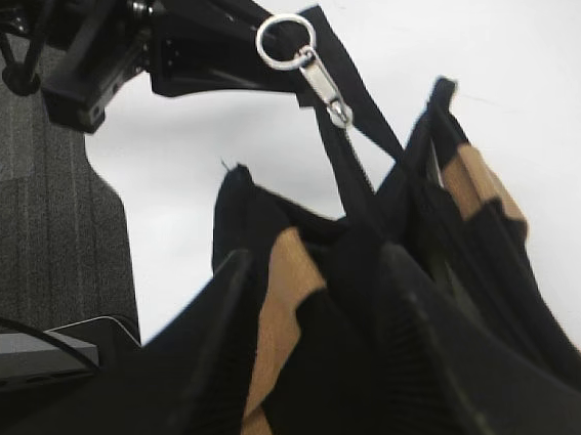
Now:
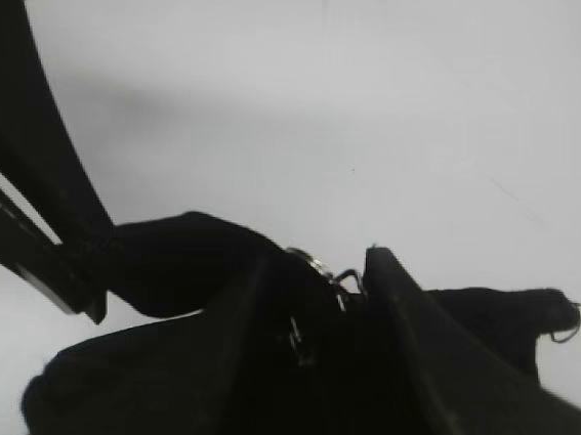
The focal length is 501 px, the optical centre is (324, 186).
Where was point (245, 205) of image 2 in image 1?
[299, 171]
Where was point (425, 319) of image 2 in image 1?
on the gripper
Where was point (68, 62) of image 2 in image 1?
[160, 126]
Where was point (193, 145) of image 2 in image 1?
[252, 147]
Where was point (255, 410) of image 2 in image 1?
on the gripper
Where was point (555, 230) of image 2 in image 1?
[529, 113]
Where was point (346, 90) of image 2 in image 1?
hidden
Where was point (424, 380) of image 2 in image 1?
on the gripper
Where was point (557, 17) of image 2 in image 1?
out of view
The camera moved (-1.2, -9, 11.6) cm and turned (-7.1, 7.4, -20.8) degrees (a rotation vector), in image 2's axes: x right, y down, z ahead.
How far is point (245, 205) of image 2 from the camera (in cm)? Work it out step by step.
Match in image 1: (299, 171)
Lens distortion: small
With the camera's turn undone = (299, 171) rotated by (7.1, -7.4, 20.8) degrees = (253, 89)
Shift in y = 89 - 205 = -116 px
Pixels from centre = 89 - 186 = -97 px
Depth = (focal length * move down - pixels from centre * move ahead) / shift = (501 * (-9) - (-97) * 11.6) / (-116) = (-4509 - (-1125.2)) / (-116) = -3383.8 / (-116) = 29.2 cm
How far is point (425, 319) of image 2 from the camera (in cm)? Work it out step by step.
Match in image 1: it moves with the camera, so can't triangulate
Depth ≈ 8.6 cm
